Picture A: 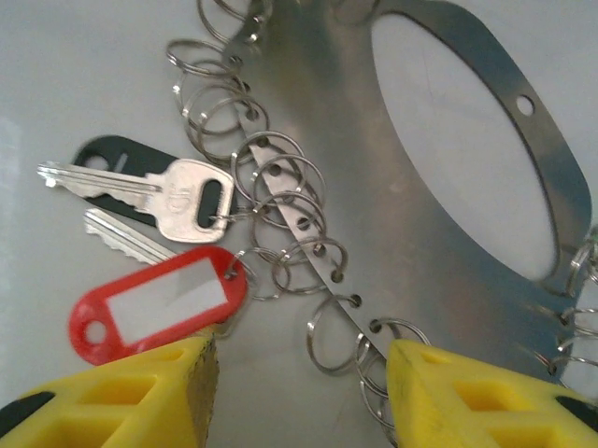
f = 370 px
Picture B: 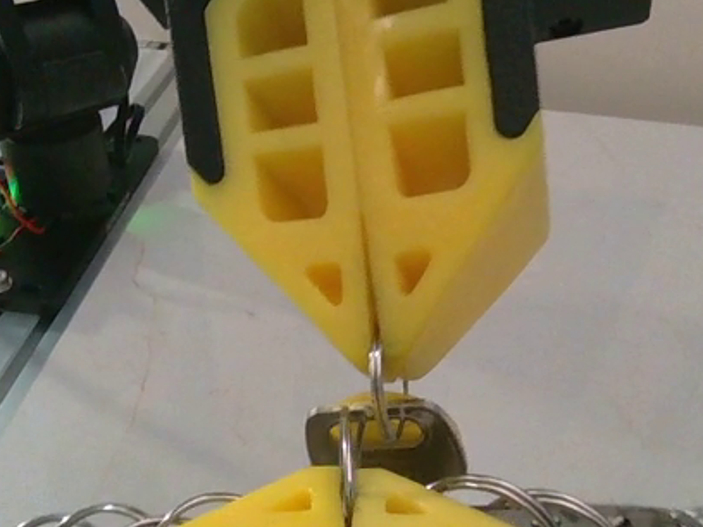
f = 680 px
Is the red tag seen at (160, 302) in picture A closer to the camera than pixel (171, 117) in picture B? yes
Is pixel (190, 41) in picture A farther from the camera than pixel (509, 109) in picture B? yes
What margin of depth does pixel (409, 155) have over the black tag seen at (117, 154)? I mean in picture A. 2.4 cm
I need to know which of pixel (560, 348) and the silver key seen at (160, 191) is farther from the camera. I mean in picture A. pixel (560, 348)
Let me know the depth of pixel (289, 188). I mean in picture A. 11.8 cm
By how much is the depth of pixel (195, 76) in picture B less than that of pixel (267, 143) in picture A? 2.0 cm
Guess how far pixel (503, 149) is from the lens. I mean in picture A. 14.1 cm
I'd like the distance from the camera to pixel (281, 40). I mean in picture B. 10.1 cm
